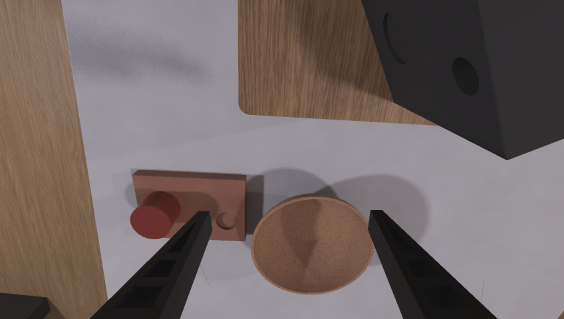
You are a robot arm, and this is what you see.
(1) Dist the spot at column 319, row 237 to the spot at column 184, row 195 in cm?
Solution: 16.9 centimetres.
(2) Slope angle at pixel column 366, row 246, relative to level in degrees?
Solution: 71°.
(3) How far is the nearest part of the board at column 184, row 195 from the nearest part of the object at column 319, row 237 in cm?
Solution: 2.5 centimetres.
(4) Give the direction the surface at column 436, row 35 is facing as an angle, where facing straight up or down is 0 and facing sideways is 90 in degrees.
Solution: 90°.
